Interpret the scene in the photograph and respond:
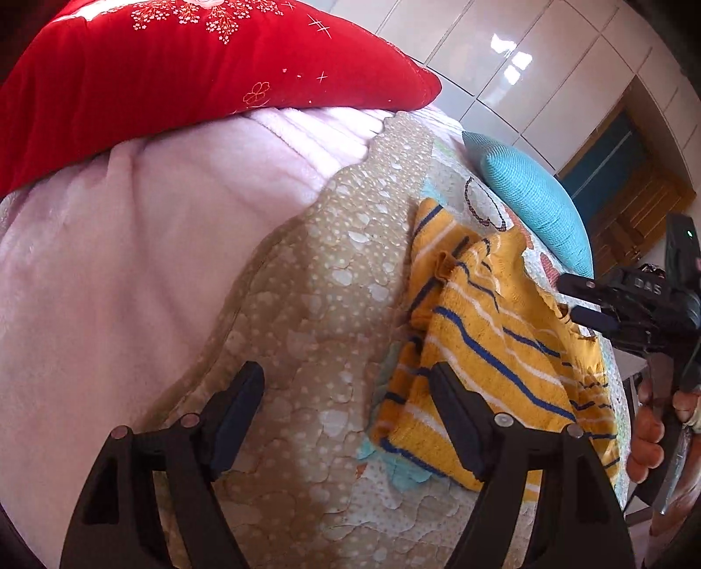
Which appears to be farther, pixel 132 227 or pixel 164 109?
pixel 164 109

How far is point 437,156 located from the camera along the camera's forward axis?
0.42m

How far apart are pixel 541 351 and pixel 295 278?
19.7cm

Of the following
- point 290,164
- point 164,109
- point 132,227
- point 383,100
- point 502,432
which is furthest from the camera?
point 383,100

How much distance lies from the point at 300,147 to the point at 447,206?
0.21 metres

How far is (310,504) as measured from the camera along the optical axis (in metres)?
0.09

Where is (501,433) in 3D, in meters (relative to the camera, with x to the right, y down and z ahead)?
(0.047, 0.043, 0.064)

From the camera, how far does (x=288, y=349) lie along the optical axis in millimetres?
133

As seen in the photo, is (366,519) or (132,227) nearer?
(366,519)

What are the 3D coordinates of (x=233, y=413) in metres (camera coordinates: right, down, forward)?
(-0.037, 0.040, 0.077)

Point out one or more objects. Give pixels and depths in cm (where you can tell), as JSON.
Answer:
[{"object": "small yellow sweater", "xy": [490, 350], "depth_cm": 15.4}, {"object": "quilted bedspread", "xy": [315, 307], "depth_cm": 15.4}, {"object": "red pillow", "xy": [175, 66]}, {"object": "wooden door", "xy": [631, 206]}, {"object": "pink blanket", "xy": [131, 241], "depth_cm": 11.9}, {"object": "turquoise cushion", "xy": [534, 206], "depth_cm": 45.6}]

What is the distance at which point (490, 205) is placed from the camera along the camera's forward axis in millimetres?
425

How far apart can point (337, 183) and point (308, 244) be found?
0.08 metres

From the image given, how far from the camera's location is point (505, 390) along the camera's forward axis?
0.15 metres

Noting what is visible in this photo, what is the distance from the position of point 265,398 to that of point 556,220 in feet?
2.13

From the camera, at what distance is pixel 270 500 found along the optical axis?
86mm

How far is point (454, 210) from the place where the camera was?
13.80 inches

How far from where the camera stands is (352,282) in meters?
0.18
